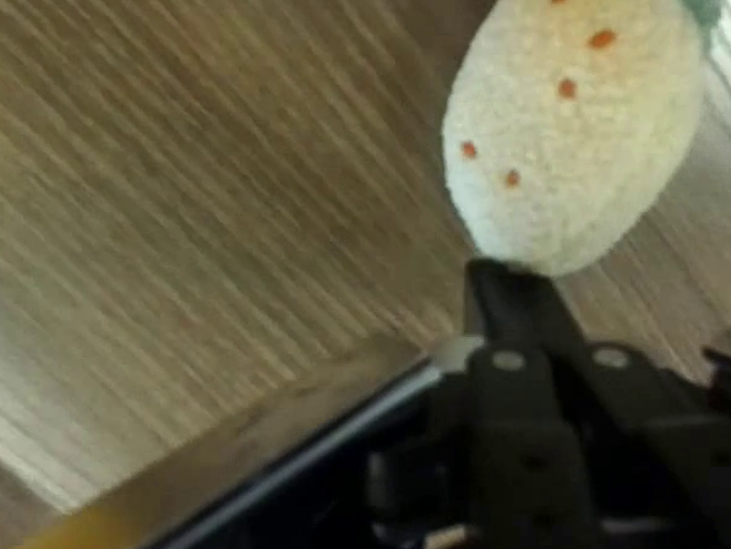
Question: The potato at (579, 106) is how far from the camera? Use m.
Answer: 0.138 metres

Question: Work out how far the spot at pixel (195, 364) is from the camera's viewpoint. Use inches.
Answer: 7.5 inches

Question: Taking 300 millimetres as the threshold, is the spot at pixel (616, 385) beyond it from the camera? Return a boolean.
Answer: false

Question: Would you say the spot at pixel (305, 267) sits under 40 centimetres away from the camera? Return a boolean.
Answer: true

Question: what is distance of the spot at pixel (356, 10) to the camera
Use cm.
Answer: 16.1 centimetres

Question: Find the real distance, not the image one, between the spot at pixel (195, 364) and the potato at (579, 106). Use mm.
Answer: 98 millimetres

